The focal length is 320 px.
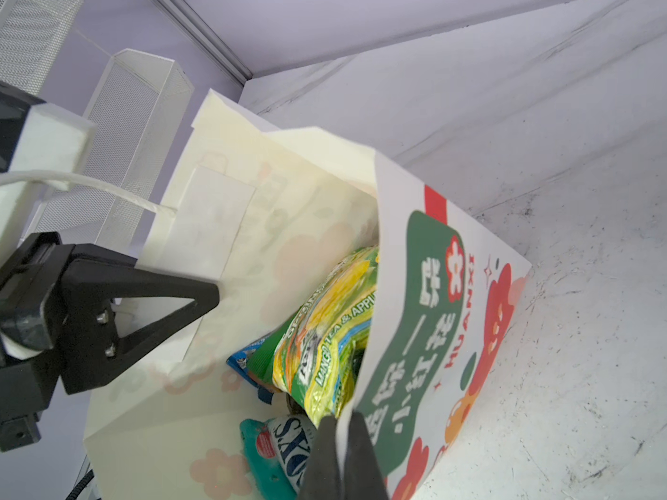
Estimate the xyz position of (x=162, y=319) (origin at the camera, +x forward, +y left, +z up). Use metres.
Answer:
(0.204, 0.108, -0.041)

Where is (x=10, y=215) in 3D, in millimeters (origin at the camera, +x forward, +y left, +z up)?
(140, 139, 14)

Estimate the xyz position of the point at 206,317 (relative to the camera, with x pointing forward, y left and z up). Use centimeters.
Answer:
(22.7, 9.0, -4.4)

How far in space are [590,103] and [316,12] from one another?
0.442 m

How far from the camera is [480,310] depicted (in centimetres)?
14.7

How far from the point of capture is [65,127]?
140 millimetres

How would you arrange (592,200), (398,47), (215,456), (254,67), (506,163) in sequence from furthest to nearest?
(254,67)
(398,47)
(506,163)
(592,200)
(215,456)

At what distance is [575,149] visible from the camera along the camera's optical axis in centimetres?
33.1

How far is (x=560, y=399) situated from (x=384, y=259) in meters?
0.291

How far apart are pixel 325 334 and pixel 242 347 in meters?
0.104

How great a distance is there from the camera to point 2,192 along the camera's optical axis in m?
0.138

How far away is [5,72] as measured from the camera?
37.0 cm

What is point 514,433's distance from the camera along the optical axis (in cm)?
28.9

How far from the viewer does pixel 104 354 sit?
0.588ft

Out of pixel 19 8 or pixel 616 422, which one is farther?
pixel 19 8

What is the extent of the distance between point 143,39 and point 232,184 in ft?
2.016

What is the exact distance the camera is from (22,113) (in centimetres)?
13.3

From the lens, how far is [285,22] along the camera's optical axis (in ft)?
1.954

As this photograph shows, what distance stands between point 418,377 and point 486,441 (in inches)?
10.00

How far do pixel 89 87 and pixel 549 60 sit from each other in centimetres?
69.4

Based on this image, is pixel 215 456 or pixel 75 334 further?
pixel 215 456

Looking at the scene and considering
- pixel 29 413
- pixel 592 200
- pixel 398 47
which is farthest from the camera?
pixel 398 47

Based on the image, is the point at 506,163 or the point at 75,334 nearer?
the point at 75,334
